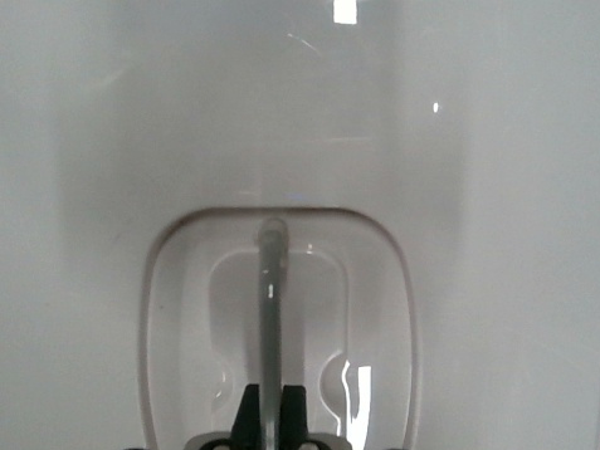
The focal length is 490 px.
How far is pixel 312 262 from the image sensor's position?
0.528ft

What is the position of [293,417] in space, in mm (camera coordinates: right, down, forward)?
(-2, 55, 136)

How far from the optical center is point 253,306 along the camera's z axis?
16.2cm

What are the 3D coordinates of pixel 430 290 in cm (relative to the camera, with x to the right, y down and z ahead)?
(4.3, 2.2, 15.9)

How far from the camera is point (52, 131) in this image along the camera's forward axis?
0.159 metres

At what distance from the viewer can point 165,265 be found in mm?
165

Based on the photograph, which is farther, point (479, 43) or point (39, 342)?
point (39, 342)

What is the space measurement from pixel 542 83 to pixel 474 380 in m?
0.098

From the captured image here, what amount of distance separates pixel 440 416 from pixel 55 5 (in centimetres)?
18.2

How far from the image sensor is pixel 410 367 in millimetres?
163

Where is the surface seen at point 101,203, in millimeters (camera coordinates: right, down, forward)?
(-66, -7, 162)

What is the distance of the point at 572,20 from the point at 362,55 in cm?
6.3

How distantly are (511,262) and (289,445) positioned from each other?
91 millimetres

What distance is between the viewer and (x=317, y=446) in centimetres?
11.8

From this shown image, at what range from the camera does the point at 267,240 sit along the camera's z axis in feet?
0.521

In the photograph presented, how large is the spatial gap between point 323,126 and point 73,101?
0.080m

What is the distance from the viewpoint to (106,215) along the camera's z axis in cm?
16.3

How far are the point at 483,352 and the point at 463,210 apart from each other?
0.048m

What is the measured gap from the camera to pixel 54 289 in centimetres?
16.6

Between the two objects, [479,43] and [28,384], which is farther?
[28,384]
